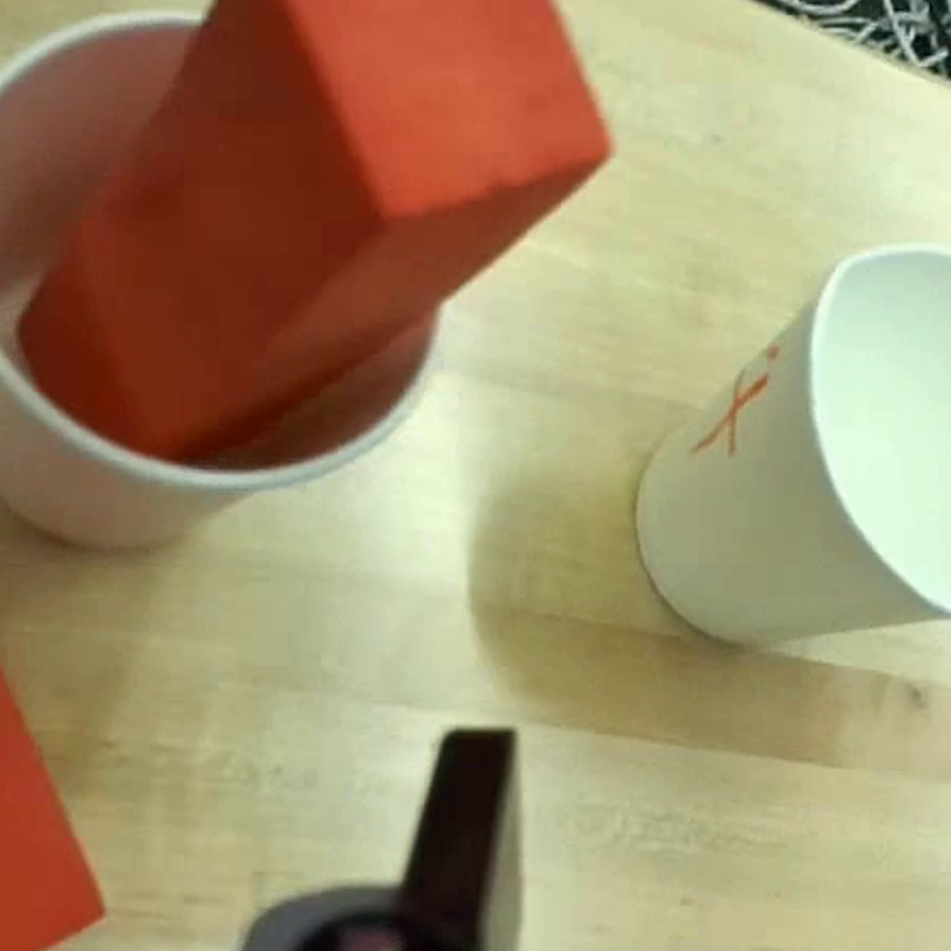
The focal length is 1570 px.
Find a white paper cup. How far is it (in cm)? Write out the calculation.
Position in the image: (879, 489)
Edge pixels: (857, 256), (886, 624)
Size in the image = sqrt((886 - 857)^2 + (624 - 256)^2) = 369 px
True size ≈ 7.4 cm
Distance = focal length * true size / size in the image = 1570 * 7.4 / 369 = 31.5 cm
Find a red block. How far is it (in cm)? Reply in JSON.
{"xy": [373, 136], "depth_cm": 18.3}
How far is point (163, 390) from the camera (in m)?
0.24
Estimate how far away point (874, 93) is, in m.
0.44
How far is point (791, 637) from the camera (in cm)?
36.6
